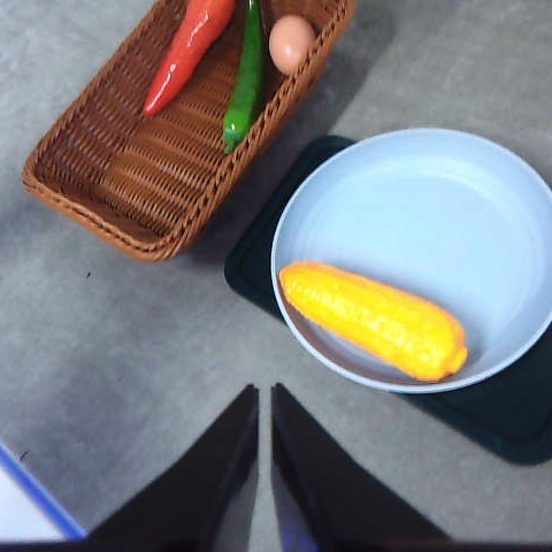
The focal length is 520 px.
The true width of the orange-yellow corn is 4.5 cm.
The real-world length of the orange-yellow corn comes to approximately 13.7 cm.
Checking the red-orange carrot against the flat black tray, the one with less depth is the flat black tray.
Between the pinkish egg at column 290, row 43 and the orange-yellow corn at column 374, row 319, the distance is 26.5 cm.
